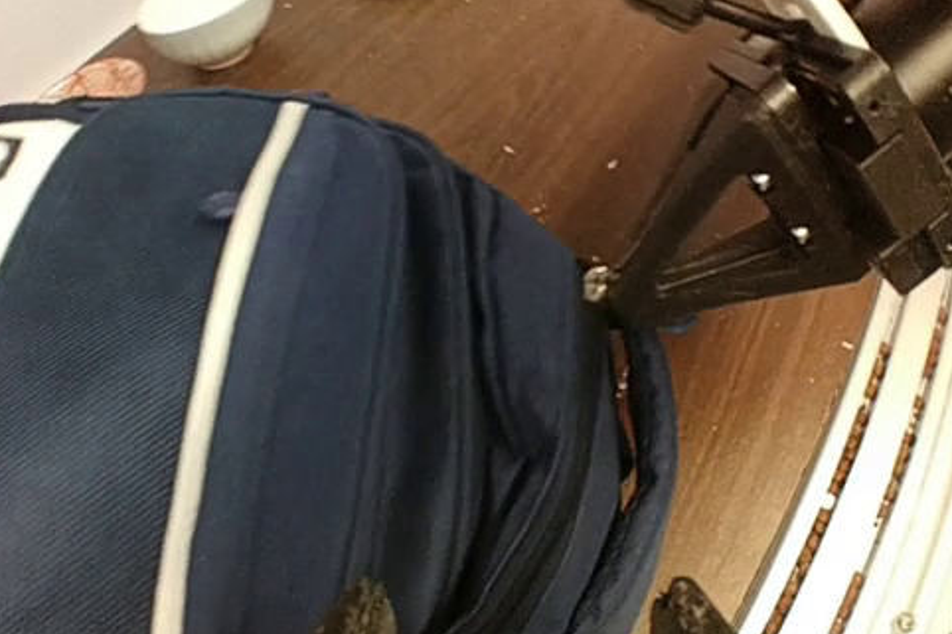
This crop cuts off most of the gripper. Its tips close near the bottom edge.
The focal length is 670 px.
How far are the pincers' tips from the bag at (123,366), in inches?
5.4
